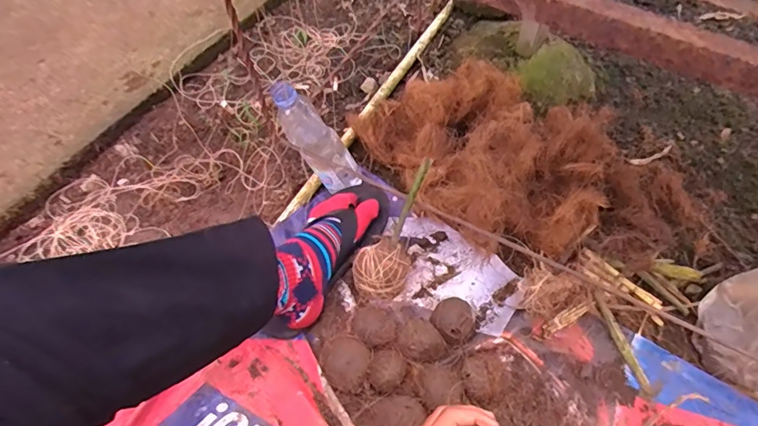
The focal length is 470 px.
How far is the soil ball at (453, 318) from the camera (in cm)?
69.9
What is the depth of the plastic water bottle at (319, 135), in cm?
73.8
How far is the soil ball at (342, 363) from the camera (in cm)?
66.1
